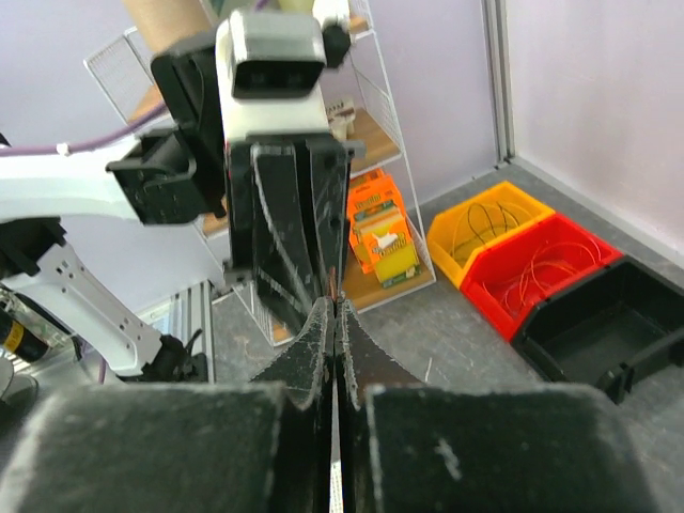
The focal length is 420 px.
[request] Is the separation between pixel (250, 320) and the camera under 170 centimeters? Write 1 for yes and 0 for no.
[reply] 1
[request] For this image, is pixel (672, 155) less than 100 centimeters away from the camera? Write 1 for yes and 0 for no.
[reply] 1
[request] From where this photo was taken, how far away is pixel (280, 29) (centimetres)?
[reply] 18.9 centimeters
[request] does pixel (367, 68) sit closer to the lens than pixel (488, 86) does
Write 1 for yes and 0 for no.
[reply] 1
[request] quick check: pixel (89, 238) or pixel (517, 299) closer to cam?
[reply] pixel (517, 299)
